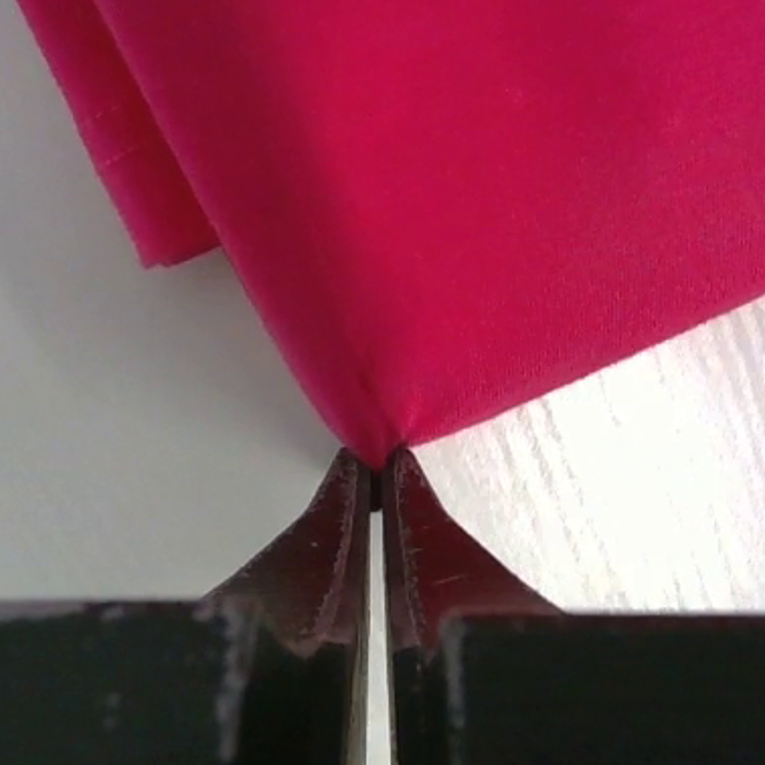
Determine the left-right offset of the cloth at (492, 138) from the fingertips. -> Right by 22 millimeters.
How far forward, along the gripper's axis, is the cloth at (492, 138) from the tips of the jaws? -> 40 millimeters.
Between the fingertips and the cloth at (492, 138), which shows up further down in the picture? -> The fingertips.
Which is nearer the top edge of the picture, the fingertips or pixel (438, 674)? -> The fingertips.
